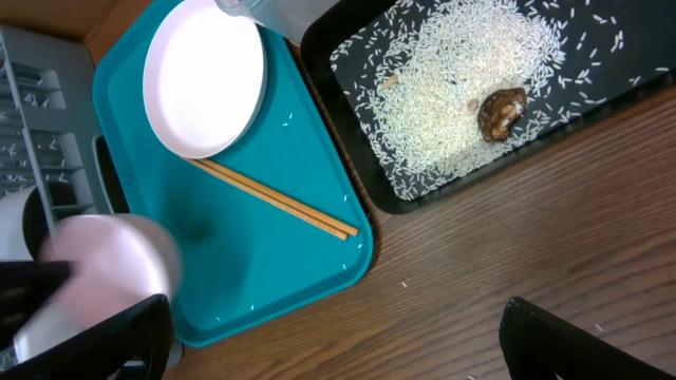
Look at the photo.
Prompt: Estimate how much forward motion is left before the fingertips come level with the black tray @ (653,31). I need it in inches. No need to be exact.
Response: 7 in

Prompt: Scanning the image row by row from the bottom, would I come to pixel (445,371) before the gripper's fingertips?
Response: yes

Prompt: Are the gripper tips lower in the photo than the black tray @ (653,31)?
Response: yes

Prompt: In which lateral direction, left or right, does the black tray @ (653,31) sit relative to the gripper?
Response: right

